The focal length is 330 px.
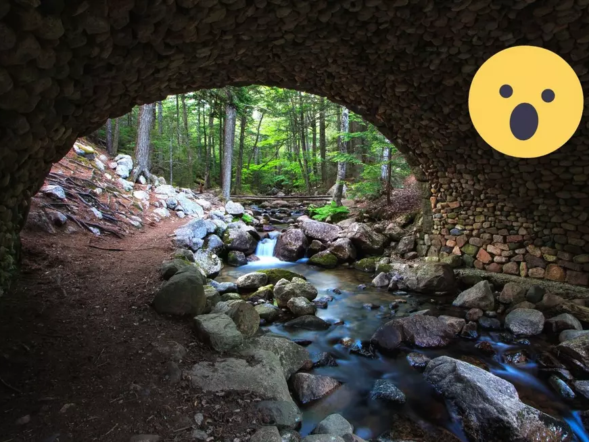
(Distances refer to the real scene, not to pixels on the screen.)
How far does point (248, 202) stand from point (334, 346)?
12.4m

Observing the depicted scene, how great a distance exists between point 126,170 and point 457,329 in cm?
963

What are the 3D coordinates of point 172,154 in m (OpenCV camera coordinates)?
(-6.09, -3.32, 16.74)

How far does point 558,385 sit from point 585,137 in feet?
11.1

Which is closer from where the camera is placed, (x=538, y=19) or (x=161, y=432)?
(x=161, y=432)

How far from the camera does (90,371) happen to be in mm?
2560

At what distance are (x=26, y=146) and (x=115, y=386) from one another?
1817 millimetres

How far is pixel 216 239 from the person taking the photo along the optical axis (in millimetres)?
8594

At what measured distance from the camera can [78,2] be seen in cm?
186

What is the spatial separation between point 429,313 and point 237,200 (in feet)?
39.1

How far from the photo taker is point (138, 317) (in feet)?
11.5

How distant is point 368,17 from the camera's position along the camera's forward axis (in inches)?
148

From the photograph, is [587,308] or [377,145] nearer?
[587,308]

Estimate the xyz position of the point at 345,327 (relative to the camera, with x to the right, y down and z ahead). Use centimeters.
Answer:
(79, 166, 510)

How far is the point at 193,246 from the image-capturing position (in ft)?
24.0

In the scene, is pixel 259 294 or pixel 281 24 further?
pixel 259 294

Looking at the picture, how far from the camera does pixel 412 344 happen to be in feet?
14.6

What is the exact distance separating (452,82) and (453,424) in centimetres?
441

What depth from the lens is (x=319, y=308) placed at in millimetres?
5801

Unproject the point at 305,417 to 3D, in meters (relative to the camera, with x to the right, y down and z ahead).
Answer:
(0.11, 1.80, 3.03)

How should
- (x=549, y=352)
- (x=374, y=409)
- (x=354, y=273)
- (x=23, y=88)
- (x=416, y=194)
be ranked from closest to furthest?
(x=23, y=88), (x=374, y=409), (x=549, y=352), (x=354, y=273), (x=416, y=194)

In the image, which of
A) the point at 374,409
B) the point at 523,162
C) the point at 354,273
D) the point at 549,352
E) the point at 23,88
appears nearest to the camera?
the point at 23,88

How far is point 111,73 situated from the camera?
102 inches
